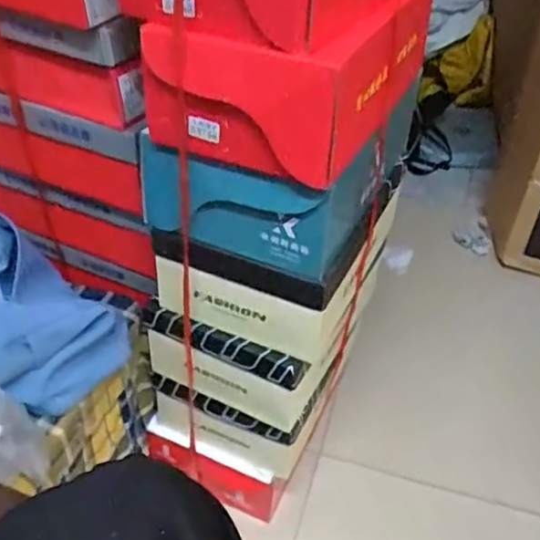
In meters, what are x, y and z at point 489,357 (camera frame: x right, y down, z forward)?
(0.458, 0.183, 1.317)

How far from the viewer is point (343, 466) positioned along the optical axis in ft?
3.28

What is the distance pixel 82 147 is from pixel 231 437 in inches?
17.18

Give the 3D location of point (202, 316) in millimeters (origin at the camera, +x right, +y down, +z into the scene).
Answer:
(-80, 54, 737)

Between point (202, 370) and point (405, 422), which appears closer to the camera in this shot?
point (202, 370)

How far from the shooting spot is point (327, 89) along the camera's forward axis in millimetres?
515

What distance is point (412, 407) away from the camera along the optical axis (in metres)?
1.32

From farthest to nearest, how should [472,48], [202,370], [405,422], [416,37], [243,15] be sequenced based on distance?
[472,48] > [405,422] > [202,370] > [416,37] > [243,15]

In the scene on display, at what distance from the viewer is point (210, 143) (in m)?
0.59

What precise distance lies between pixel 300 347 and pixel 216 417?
192 mm

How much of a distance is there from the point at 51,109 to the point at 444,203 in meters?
1.17

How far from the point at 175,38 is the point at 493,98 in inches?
55.09

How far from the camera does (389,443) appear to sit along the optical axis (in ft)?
4.21

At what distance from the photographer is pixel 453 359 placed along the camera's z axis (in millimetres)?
1340

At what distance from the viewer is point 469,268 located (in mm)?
1402

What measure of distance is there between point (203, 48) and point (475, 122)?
4.642 feet

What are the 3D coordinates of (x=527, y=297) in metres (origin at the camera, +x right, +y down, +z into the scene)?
(0.540, 0.059, 1.325)

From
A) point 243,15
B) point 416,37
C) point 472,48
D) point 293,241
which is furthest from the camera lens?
point 472,48

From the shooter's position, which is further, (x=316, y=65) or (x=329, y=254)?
(x=329, y=254)

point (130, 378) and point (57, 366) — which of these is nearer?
point (57, 366)

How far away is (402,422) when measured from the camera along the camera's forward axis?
4.290 ft

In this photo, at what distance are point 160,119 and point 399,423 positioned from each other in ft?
3.06

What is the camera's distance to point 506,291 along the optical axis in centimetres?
135.1
